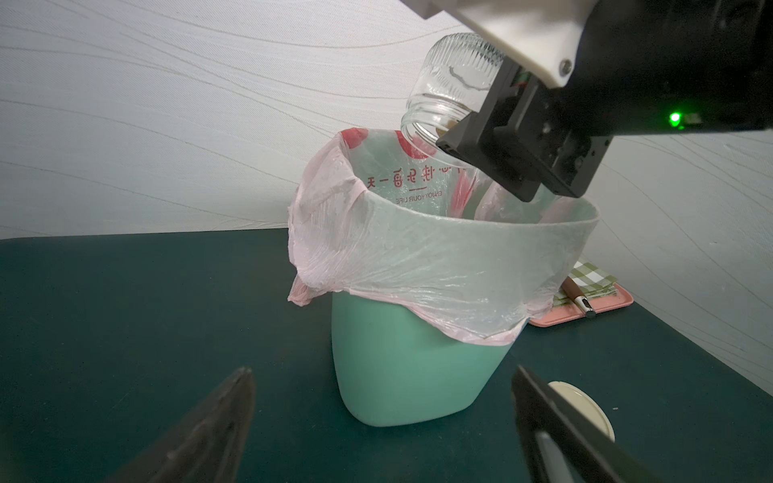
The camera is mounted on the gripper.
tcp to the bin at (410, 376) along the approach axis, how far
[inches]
3.9 in ahead.
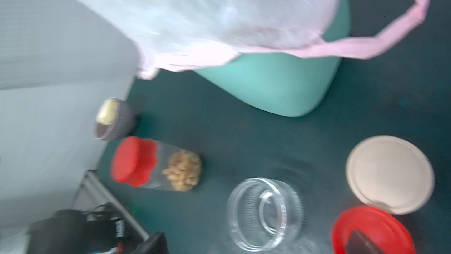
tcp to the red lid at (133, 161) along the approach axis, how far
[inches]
6.8 in ahead.
